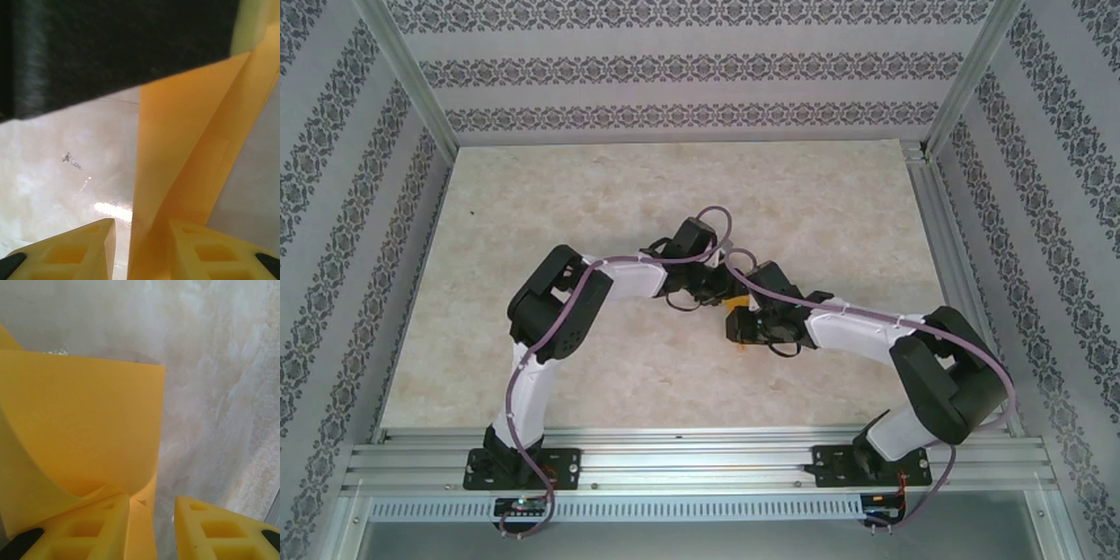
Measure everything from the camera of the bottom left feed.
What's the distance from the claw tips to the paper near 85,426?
About 1.7 in.
